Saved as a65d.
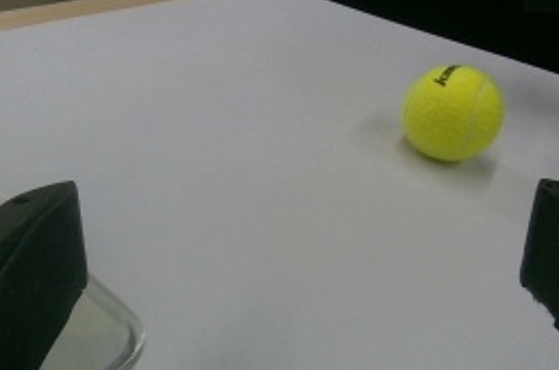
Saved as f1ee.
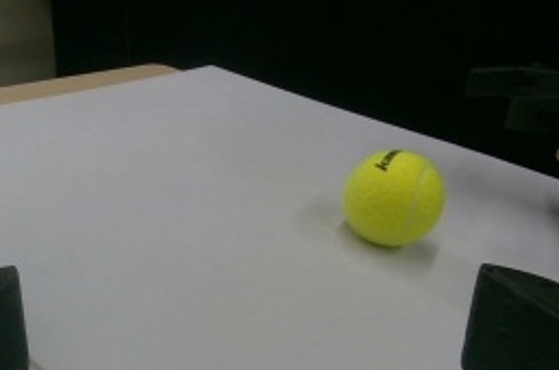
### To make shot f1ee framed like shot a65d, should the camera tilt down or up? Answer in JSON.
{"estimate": "down"}

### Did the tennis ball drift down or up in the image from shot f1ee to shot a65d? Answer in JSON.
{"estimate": "up"}

